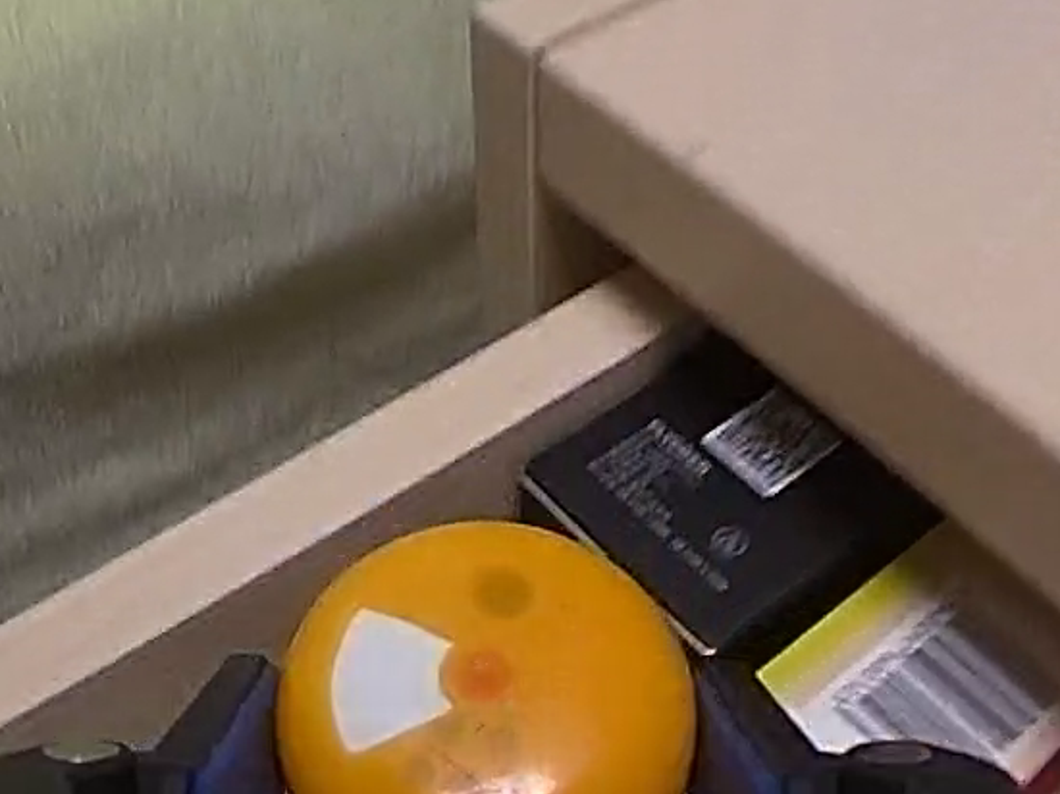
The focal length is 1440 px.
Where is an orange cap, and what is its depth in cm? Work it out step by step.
Pixel: (490, 719)
Edge pixels: (278, 722), (692, 722)
Span in the image = 692 - 278 = 414 px
Real span: about 3.8 cm
Distance = focal length * real span / span in the image = 1440 * 3.8 / 414 = 13.2 cm
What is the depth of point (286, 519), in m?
0.206
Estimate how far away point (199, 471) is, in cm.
47.4
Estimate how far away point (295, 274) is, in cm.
43.0
